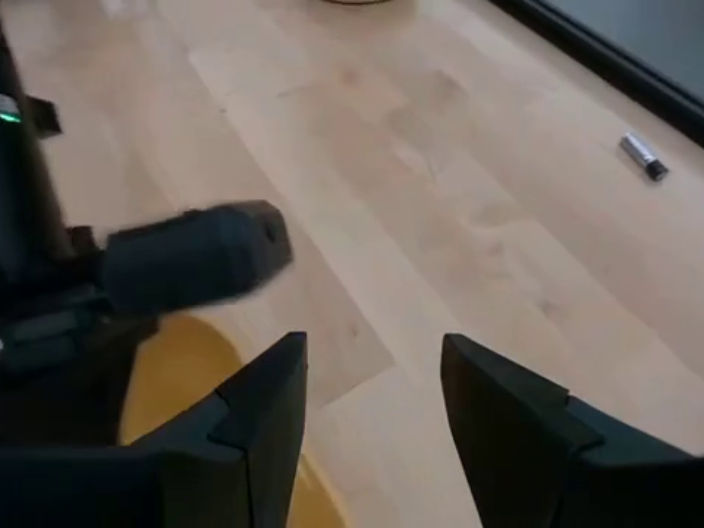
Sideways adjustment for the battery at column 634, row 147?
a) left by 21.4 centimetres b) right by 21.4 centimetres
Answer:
b) right by 21.4 centimetres
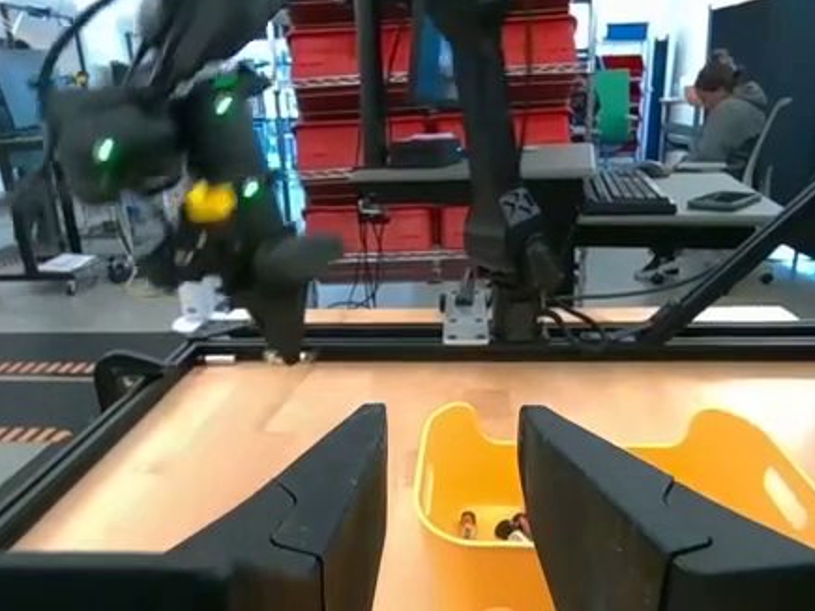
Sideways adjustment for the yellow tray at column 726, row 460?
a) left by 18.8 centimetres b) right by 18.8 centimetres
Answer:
b) right by 18.8 centimetres
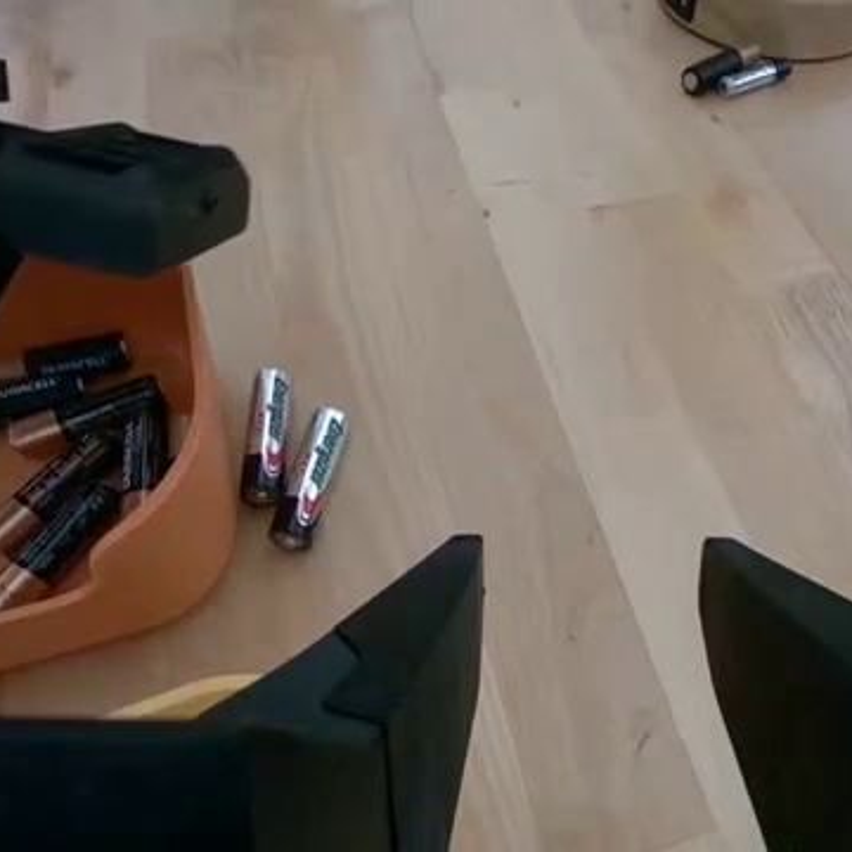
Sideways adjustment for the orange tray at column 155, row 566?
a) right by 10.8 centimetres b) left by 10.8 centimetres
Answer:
b) left by 10.8 centimetres
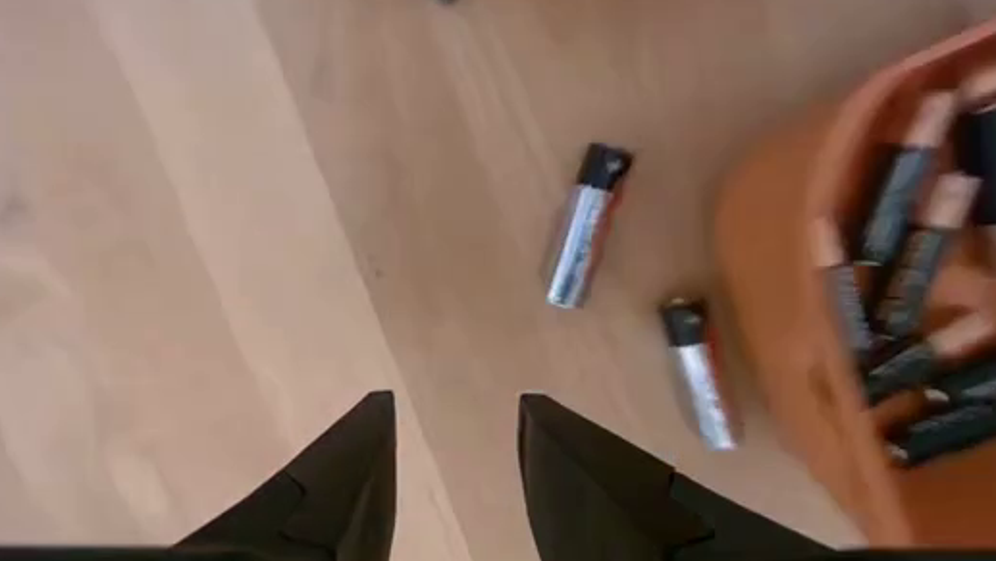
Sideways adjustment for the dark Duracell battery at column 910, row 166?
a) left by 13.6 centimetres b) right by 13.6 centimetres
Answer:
b) right by 13.6 centimetres
